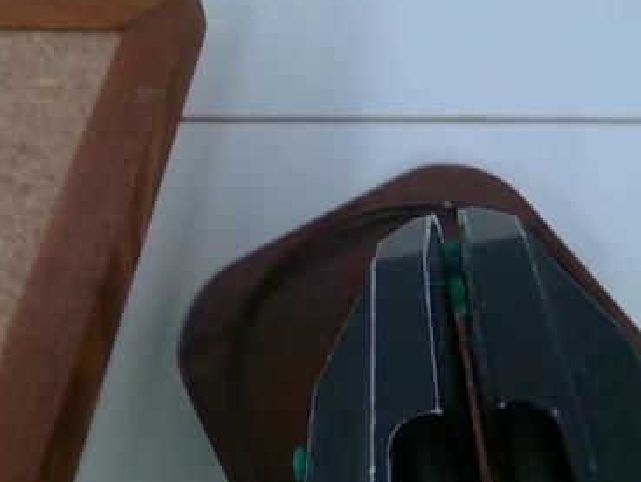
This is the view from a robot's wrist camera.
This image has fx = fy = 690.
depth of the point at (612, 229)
The camera sees the point at (612, 229) at a depth of 16 cm.
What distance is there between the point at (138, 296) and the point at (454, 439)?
The point at (138, 296) and the point at (454, 439) are 12 cm apart.
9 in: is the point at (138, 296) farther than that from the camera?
no
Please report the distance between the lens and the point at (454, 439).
The depth of the point at (454, 439) is 6 cm.
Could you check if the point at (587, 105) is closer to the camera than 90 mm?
no
